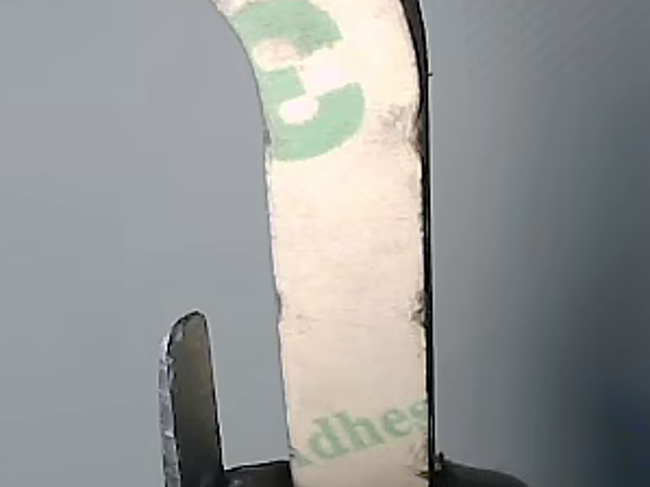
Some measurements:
Q: What's the range from the camera to the holder seen at x=644, y=103 in cm?
A: 15.4 centimeters
Q: Guess how far the point at x=477, y=401 is from the lens. Give it in cm.
A: 18.0 centimeters
Q: Pick the farther one: the point at x=83, y=155 or the point at x=642, y=177.
A: The point at x=83, y=155
Q: How far does the holder seen at x=644, y=103 sit from the point at x=183, y=222 in cm?
A: 6.1 centimeters
Q: Quick one: depth of the point at x=114, y=168 in cm?
A: 18.5 centimeters
Q: What's the z-distance of the point at x=183, y=222 from the camera in cm?
A: 18.6 centimeters
Q: I need the actual distance from the point at x=20, y=222 to the point at x=642, y=177, not the on-screen one. Give it in cm.
A: 8.2 centimeters
